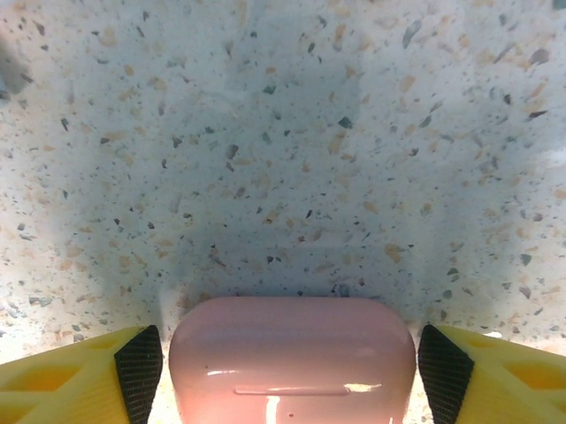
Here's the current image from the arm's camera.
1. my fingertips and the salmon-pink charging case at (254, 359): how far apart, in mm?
20 millimetres
